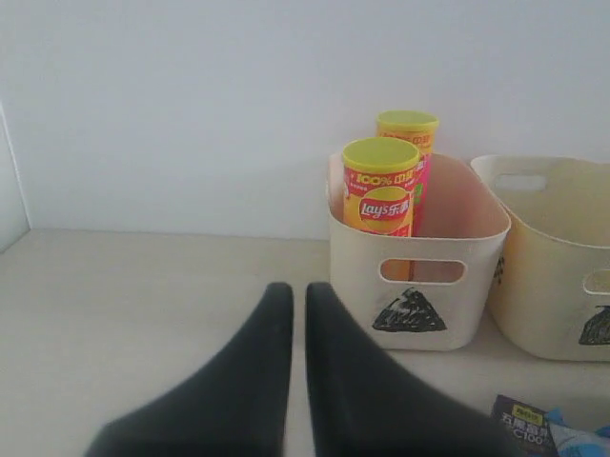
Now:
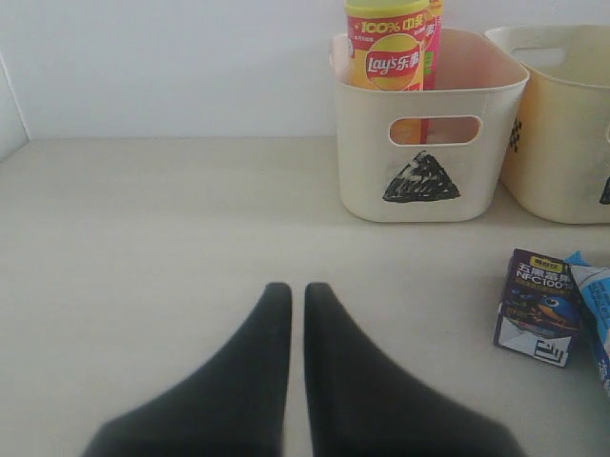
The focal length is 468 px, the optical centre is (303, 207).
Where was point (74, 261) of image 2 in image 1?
[66, 378]
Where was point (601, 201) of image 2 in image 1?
[580, 342]
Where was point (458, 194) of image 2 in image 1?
[445, 327]
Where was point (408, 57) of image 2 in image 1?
[398, 205]
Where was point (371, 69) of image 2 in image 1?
[364, 212]
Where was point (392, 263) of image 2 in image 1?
hidden
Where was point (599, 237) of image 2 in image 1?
[578, 377]
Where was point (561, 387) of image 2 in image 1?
out of view
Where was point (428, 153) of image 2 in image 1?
[416, 290]
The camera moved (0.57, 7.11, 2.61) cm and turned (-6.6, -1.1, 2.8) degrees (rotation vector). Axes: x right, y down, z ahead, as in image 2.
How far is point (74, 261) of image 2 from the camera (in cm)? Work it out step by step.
In image 1: (66, 378)
Lens distortion: small
Corrected for the turn = (66, 378) rotated by (6.6, 1.1, -2.8) degrees = (92, 328)
Shift in y = 328 - 261 = 67 px
Pixels from centre = 328 - 207 = 121 px
Depth = (focal length × move down - pixels from centre × move ahead) / shift = (468 × 7.11 - 121 × 2.61) / 67 = (3327.48 - 315.81) / 67 = 3011.67 / 67 = 45.0 cm
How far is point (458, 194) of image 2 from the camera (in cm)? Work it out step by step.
In image 1: (445, 327)
Lens distortion: small
Corrected for the turn = (445, 327) rotated by (6.6, 1.1, -2.8) degrees = (456, 264)
Shift in y = 264 - 194 = 70 px
Pixels from centre = 264 - 207 = 57 px
Depth = (focal length × move down - pixels from centre × move ahead) / shift = (468 × 7.11 - 57 × 2.61) / 70 = (3327.48 - 148.77) / 70 = 3178.71 / 70 = 45.4 cm
